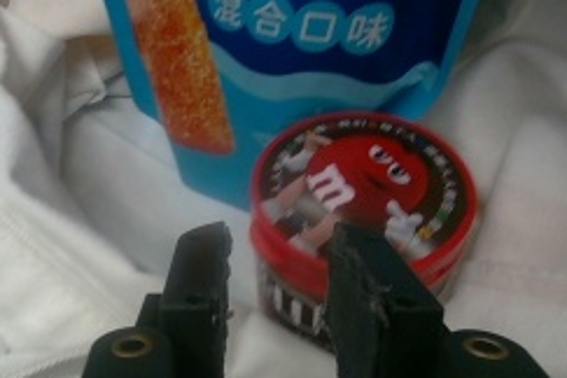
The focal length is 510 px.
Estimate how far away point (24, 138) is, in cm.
18.5
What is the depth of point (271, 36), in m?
0.160
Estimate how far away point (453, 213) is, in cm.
13.6
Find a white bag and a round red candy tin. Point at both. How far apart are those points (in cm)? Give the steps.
White bag: at (31, 162), depth ~ 18.2 cm
Round red candy tin: at (358, 169), depth ~ 14.7 cm
Offset in the image plane ~ 10.9 cm
Depth offset = 18.2 - 14.7 = 3.5 cm
Straight-line distance = sqrt(offset in the image plane**2 + depth offset**2) = sqrt(10.9**2 + 3.5**2) = 11.4 cm
